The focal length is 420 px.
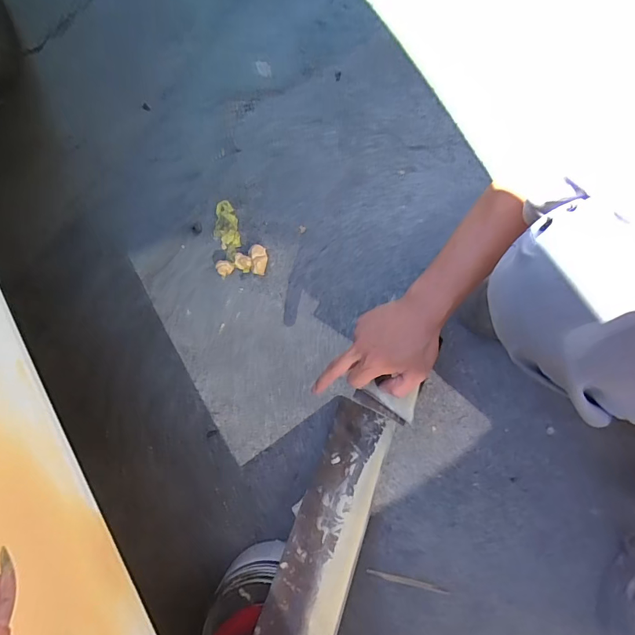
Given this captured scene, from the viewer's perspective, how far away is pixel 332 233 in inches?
25.85

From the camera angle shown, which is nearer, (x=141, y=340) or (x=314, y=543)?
(x=314, y=543)

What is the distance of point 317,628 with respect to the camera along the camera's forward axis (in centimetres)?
46.6

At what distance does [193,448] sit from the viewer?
61.2cm

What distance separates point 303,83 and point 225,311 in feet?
1.325

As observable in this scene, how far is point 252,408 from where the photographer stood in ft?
2.034

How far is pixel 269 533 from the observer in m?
0.589

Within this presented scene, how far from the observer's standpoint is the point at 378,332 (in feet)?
1.569

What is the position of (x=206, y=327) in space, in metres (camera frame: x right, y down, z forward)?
(-0.169, 0.015, 0.636)

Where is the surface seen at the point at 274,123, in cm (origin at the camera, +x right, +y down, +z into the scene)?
(-7.0, -31.7, 68.3)

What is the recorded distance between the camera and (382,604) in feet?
1.862

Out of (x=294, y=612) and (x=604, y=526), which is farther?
(x=604, y=526)

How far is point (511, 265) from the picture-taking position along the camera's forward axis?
0.930ft

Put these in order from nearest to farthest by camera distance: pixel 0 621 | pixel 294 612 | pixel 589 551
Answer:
pixel 0 621
pixel 294 612
pixel 589 551

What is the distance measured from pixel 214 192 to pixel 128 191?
0.135 metres

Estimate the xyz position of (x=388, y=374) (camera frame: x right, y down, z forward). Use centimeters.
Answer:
(8.0, 6.4, 47.1)

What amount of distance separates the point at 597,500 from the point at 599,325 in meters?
0.472

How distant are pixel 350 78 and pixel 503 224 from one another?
17.06 inches

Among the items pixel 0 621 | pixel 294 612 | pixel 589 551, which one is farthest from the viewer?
pixel 589 551

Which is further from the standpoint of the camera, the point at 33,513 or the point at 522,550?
the point at 522,550

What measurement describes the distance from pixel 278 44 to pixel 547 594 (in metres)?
0.925

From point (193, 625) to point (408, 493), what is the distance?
1.208ft

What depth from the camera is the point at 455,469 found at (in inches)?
23.26
